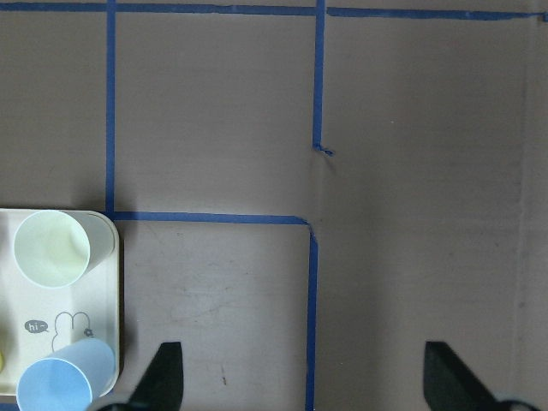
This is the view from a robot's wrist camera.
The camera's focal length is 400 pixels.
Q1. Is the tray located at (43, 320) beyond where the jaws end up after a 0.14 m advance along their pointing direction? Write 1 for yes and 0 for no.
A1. 1

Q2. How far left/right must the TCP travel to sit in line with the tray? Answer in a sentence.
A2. The sideways correction needed to align the end effector with the tray is 0.295 m left.

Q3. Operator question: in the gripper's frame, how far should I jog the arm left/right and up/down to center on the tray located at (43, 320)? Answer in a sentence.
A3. Aligning the claw with the tray located at (43, 320) in the tool frame takes 0.295 m left and 0.114 m down.

